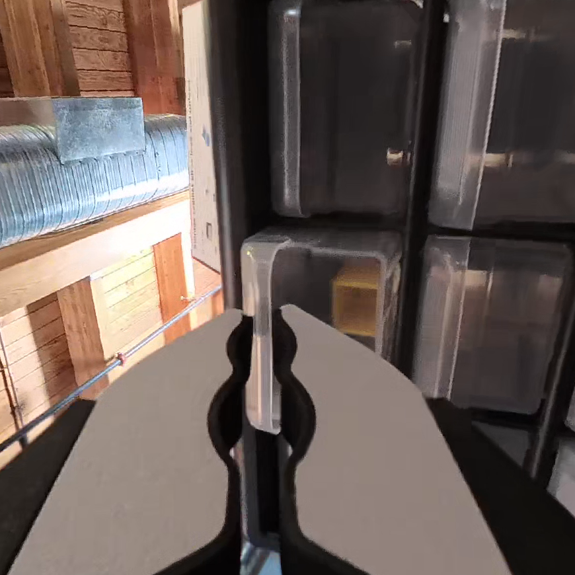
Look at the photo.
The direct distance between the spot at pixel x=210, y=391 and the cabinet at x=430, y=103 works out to 3.9 inches.
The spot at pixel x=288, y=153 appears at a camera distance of 6.0 inches.
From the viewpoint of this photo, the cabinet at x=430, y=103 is 5.8 inches away.
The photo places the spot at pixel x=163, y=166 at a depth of 127.0 inches.
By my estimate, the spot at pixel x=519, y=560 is 2.6 inches from the camera.
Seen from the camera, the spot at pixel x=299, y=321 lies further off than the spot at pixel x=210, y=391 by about 0.9 inches.
